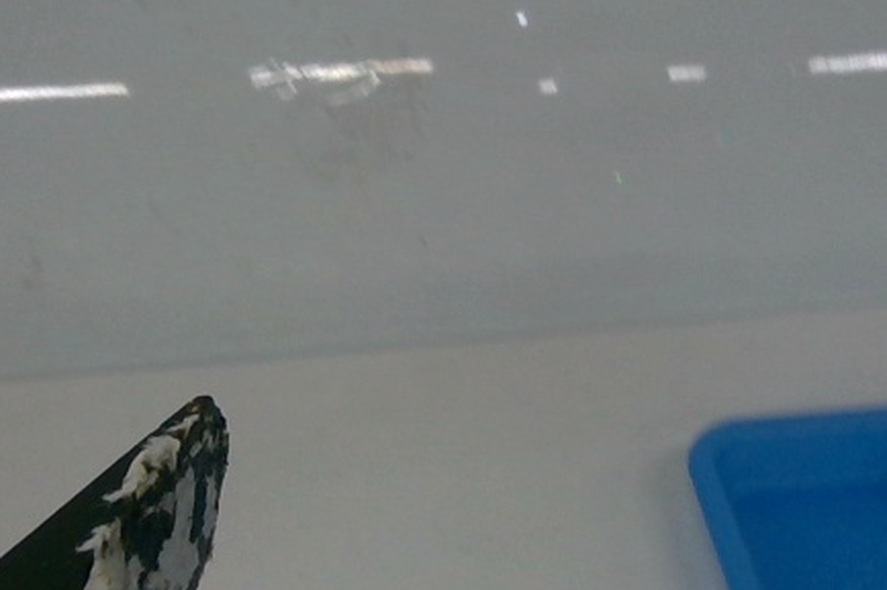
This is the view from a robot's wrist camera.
the move, not forward, that aims the claw at the shallow blue tray?
A. 5.2 inches right / 10.1 inches down
B. 5.2 inches right / 10.1 inches up
C. 5.2 inches left / 10.1 inches down
D. 5.2 inches left / 10.1 inches up
-> A
Compute the depth of the shallow blue tray in camera coordinates.
A. 10.4 inches
B. 15.2 inches
-> B
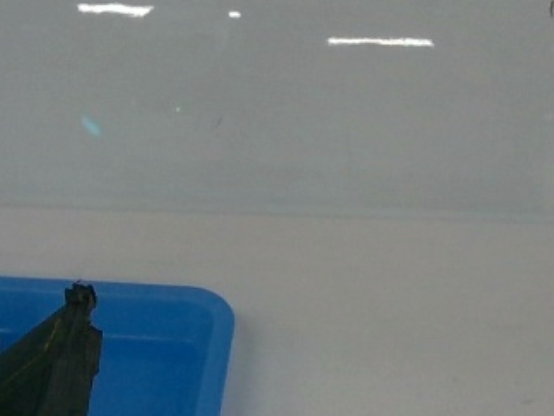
the move, not forward, that aims the claw at the shallow blue tray?
A. 4.3 inches right / 10.2 inches up
B. 4.3 inches right / 10.2 inches down
C. 4.3 inches left / 10.2 inches down
D. 4.3 inches left / 10.2 inches up
-> C
Compute the depth of the shallow blue tray in camera coordinates.
A. 8.3 inches
B. 12.1 inches
C. 17.5 inches
D. 5.7 inches
-> C
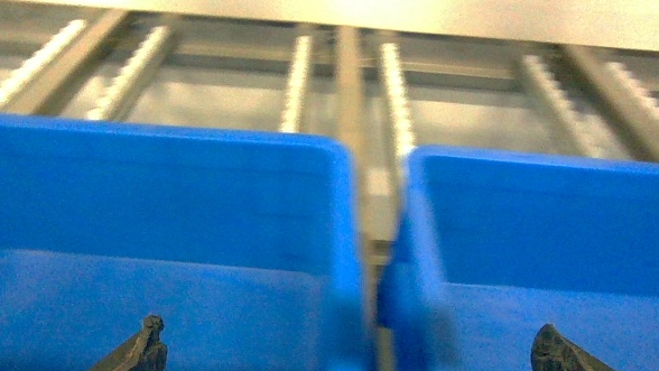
Compute the depth of the blue box at 269,308 in camera coordinates.
A. 9.0 inches
B. 16.9 inches
C. 31.8 inches
-> B
